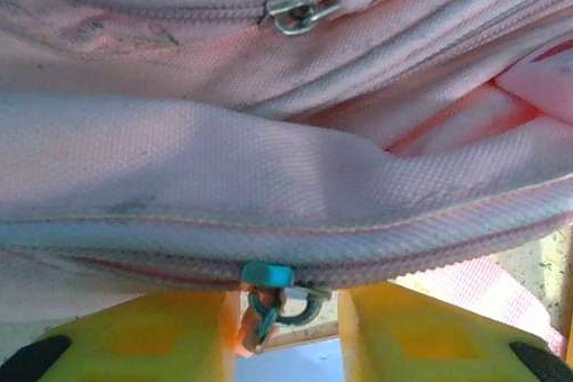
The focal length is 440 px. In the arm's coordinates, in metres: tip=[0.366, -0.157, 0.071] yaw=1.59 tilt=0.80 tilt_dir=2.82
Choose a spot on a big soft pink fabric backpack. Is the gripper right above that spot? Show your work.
Big soft pink fabric backpack: at (346, 74)
Spot straight below the gripper: (289, 295)
Gap right in the picture ≈ 0.006 m
Gap up in the picture ≈ 0.044 m
Picture right, in the arm's axes = (cos(yaw), sin(yaw)) = (cos(1.59), sin(1.59)) = (-0.019, 1.000)
Picture up, in the arm's axes = (-sin(yaw), cos(yaw)) = (-1.000, -0.019)
Move = gap right × picture right + gap up × picture up = 0.006 × (-0.019, 1.000) + 0.044 × (-1.000, -0.019) = (-0.044, 0.005) m
Target = tip + move = (0.366, -0.157) + (-0.044, 0.005) = (0.322, -0.152) m
Length of the move = √((-0.044)² + 0.005²) = 0.044 m
Lined up (within 0.02 m)? 0.044 ≥ 0.02, so no
